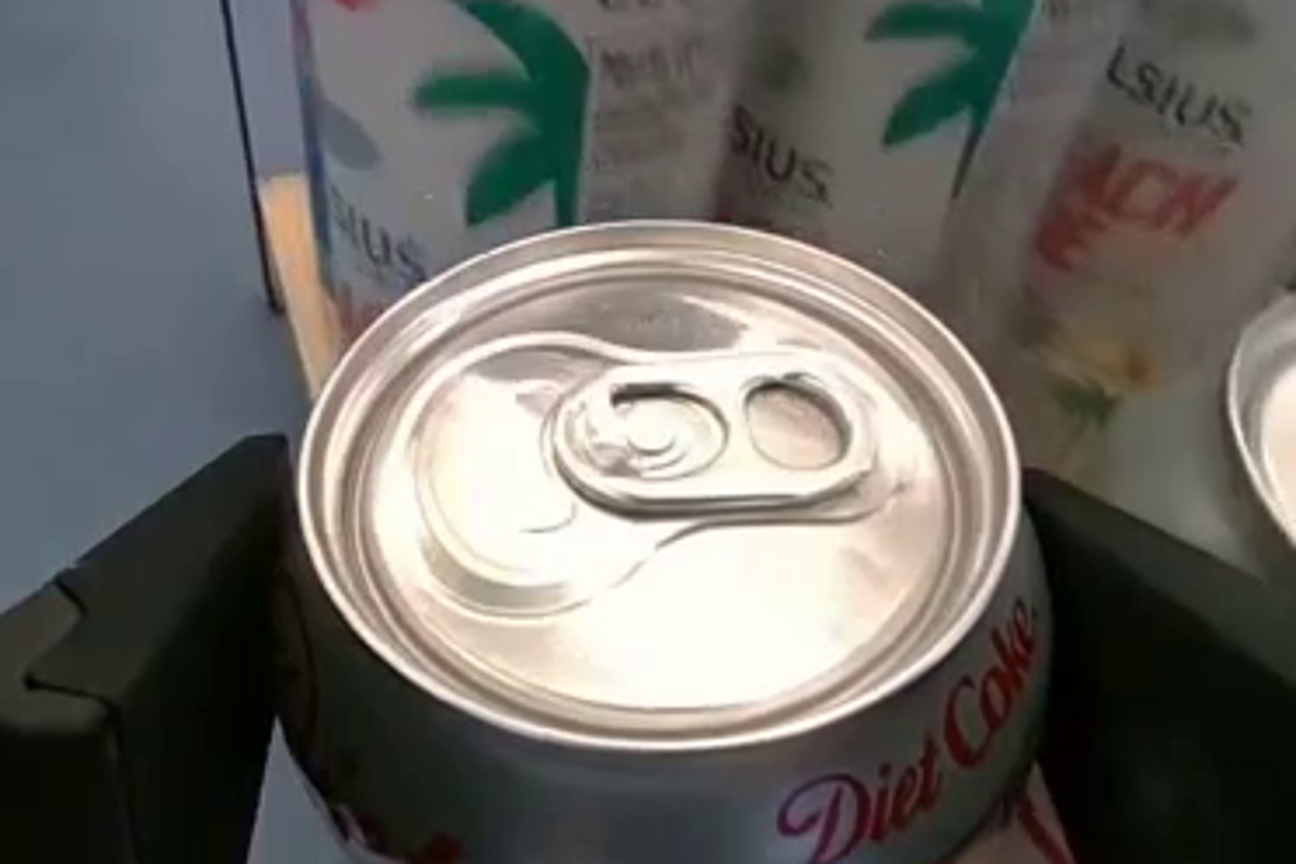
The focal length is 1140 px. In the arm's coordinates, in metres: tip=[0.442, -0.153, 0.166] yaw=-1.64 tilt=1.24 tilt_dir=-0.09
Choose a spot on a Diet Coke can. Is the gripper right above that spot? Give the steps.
Diet Coke can: pixel (656, 583)
Where the gripper would land: (665, 521)
Offset right in the image: about -0.004 m
Offset up in the image: about -0.023 m
Image right, in the arm's axes = (cos(yaw), sin(yaw)) = (cos(-1.64), sin(-1.64)) = (-0.069, -0.998)
Image up, in the arm's axes = (-sin(yaw), cos(yaw)) = (0.998, -0.069)
Move = offset right * image right + offset up * image up = -0.004 * (-0.069, -0.998) + (-0.023) * (0.998, -0.069) = (-0.023, 0.006) m
New position = tip + move = (0.442, -0.153) + (-0.023, 0.006) = (0.419, -0.147) m
Length of the move = sqrt((-0.023)^2 + 0.006^2) = 0.024 m
Lined up (within 0.02 m)? 0.024 >= 0.02, so no
